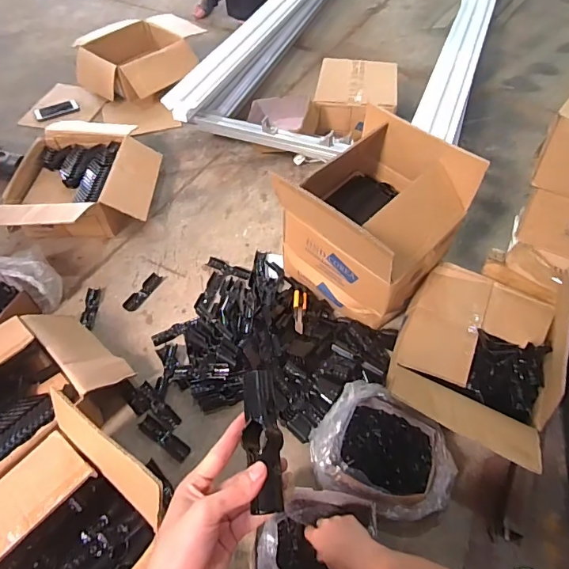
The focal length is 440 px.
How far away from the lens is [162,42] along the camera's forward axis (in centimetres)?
187.7

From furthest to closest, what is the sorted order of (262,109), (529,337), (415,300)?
(262,109) → (415,300) → (529,337)

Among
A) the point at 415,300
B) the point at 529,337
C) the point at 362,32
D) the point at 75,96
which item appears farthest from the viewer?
the point at 362,32

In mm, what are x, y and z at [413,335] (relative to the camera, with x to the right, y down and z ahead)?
(273, 107, 934)

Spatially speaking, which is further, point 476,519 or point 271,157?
point 271,157

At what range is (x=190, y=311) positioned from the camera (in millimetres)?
1122

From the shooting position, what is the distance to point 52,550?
787 millimetres

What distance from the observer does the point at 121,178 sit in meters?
1.284

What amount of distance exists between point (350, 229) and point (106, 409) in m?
0.653

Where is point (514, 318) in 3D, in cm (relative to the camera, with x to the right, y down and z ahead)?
(50.3, 7.4, 96.4)

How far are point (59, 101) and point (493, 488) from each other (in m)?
1.882

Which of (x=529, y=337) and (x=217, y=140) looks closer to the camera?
(x=529, y=337)

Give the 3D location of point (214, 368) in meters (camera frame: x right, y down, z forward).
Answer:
(-0.159, 0.189, 0.997)

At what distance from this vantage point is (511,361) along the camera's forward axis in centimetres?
91.4

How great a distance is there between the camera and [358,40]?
6.751 feet

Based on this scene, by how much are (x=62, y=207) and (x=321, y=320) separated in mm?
741

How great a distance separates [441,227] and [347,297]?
25.8 cm

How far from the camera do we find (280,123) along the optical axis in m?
1.453

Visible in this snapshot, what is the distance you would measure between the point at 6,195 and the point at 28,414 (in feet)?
2.231

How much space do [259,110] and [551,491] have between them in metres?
1.307

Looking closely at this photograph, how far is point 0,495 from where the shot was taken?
0.736m

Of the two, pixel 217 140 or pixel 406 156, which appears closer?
pixel 406 156

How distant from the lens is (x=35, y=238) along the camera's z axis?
1.282 m
